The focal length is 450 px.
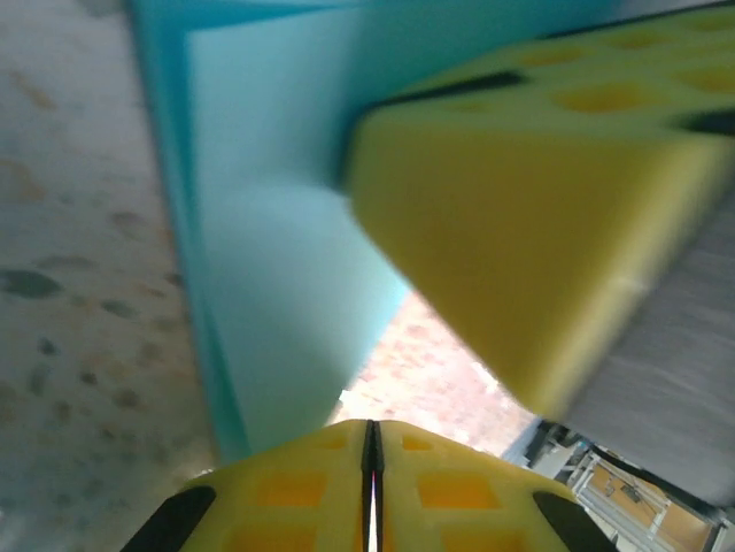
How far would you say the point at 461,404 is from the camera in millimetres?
169

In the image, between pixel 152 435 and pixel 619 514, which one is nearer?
pixel 152 435

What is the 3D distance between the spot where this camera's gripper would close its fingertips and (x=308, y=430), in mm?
14

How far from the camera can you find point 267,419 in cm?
8.3

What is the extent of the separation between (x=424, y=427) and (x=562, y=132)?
5.02 inches

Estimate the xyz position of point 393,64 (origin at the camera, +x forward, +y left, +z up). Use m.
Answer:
(0.061, -0.004, 0.029)

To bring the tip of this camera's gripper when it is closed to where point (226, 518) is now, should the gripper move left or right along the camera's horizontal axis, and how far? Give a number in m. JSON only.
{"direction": "left", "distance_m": 0.019}

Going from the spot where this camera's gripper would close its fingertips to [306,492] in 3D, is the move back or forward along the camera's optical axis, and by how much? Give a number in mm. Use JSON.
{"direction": "back", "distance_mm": 27}

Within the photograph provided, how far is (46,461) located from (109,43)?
4.9cm

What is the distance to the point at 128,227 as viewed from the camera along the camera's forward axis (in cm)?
4.7

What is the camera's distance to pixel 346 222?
7.0 centimetres

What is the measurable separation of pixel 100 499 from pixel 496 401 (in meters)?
0.18

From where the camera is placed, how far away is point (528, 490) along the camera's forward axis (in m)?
0.06

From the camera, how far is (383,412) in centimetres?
12.0

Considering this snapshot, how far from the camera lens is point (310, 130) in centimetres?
5.7

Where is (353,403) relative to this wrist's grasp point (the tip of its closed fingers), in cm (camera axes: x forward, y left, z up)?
(1.2, 0.5, 0.4)

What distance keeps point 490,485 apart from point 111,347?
0.176ft

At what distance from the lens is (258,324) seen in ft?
0.23

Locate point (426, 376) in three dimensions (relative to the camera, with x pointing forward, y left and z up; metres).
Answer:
(0.129, -0.017, -0.029)

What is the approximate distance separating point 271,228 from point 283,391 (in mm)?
35

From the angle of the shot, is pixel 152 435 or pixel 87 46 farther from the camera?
pixel 152 435

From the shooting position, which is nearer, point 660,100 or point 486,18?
point 660,100

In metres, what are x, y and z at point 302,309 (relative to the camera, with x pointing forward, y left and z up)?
(0.074, 0.011, -0.006)

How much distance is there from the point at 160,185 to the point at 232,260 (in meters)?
0.01

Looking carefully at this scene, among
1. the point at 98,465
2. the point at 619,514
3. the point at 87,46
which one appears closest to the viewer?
the point at 87,46

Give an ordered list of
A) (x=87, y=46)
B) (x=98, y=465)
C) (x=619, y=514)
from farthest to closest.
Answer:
1. (x=619, y=514)
2. (x=98, y=465)
3. (x=87, y=46)

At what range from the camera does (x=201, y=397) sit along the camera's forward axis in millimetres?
68
